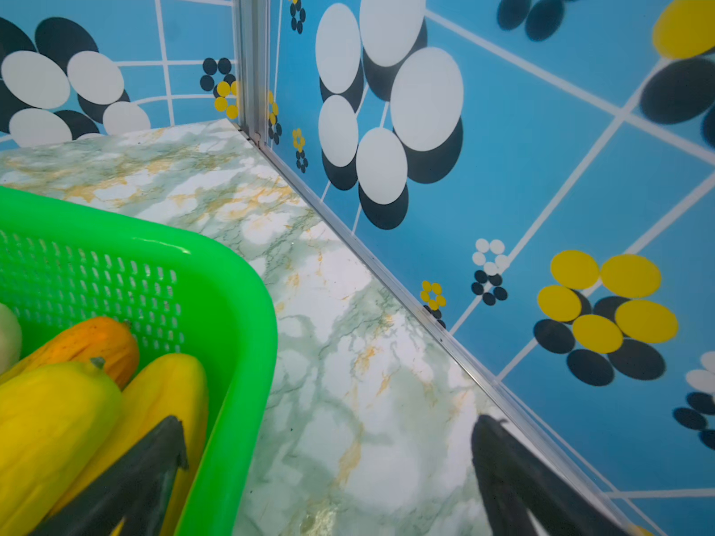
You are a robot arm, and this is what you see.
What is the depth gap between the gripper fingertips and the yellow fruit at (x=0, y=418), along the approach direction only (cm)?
0.8 cm
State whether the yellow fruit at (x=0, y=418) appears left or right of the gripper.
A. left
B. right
A
